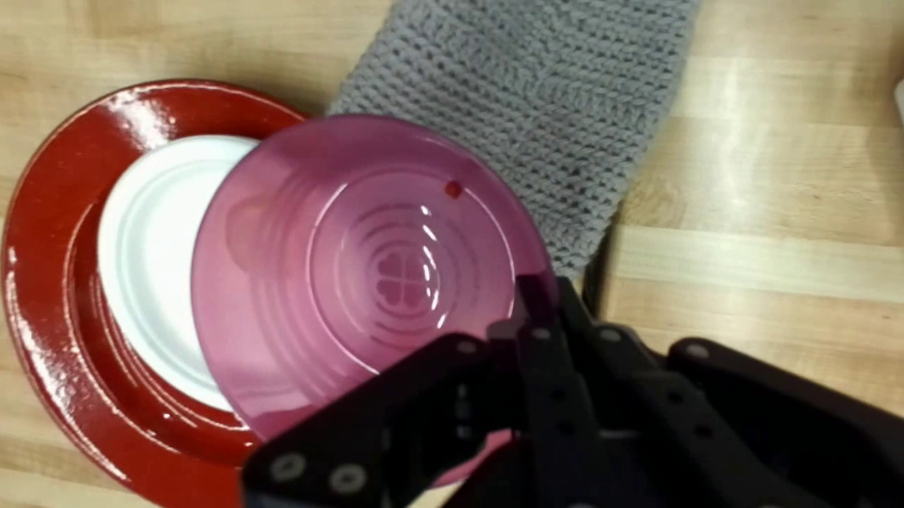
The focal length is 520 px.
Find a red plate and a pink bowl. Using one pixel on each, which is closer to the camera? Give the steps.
Red plate: pixel (42, 282), depth ≈ 28.6 cm
Pink bowl: pixel (395, 246), depth ≈ 19.5 cm
Compare the depths: 19.5 < 28.6
Closer to the camera: pink bowl
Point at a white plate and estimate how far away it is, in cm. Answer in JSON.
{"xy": [155, 275], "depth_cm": 27.9}
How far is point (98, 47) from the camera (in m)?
0.276
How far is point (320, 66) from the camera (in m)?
0.259
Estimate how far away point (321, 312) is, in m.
0.199
